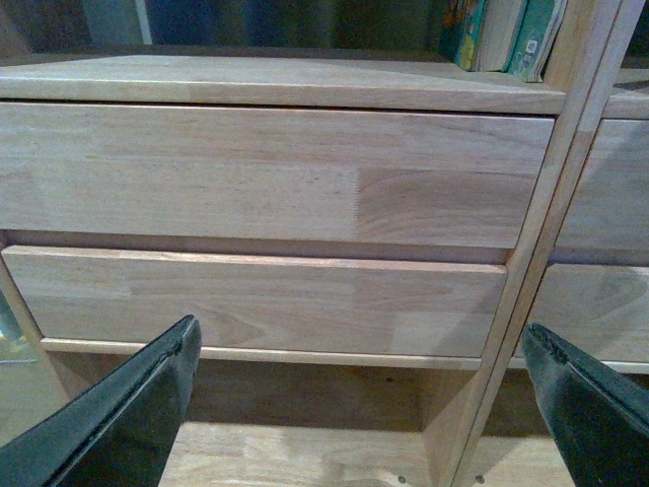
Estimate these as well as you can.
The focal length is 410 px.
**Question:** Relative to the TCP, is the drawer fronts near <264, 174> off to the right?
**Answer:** Nope.

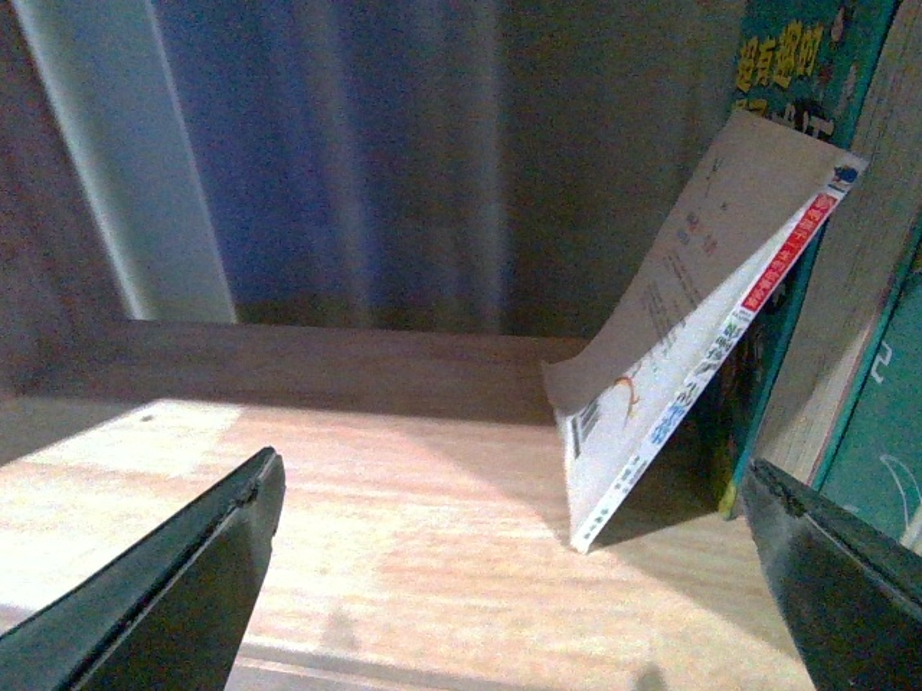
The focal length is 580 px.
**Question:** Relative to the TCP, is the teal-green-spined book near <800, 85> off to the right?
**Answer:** Yep.

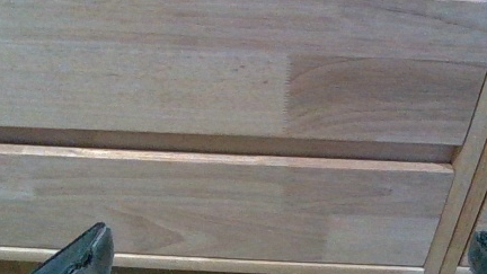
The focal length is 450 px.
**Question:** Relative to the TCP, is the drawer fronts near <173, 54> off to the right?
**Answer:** Nope.

